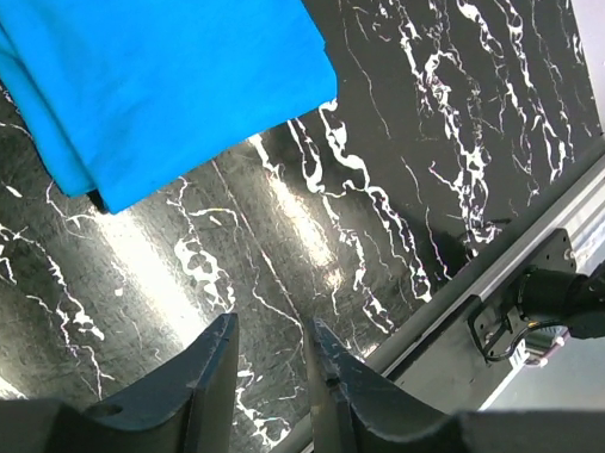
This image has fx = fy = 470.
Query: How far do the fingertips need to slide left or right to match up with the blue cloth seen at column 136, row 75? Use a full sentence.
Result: The left/right gap between the gripper fingers and the blue cloth seen at column 136, row 75 measures 91mm to the left.
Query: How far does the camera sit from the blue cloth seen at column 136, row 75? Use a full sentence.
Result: The camera depth at the blue cloth seen at column 136, row 75 is 299mm.
